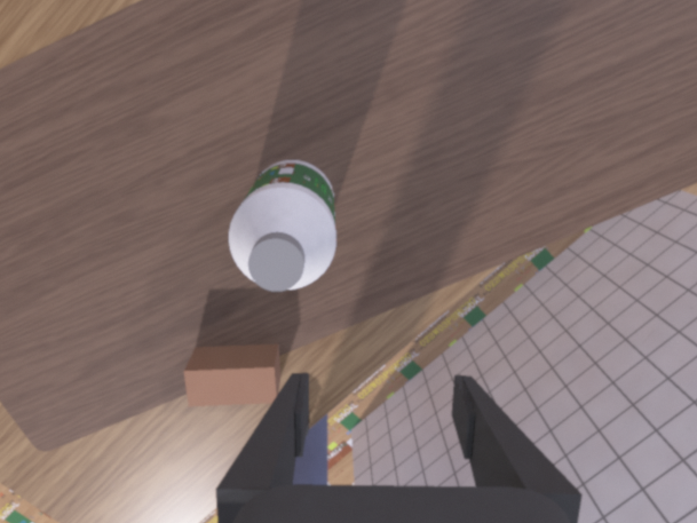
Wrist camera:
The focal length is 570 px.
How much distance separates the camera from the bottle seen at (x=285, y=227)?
32.0cm
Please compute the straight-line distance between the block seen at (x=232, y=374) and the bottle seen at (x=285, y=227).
18.2cm
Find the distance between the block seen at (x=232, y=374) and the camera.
45.4cm
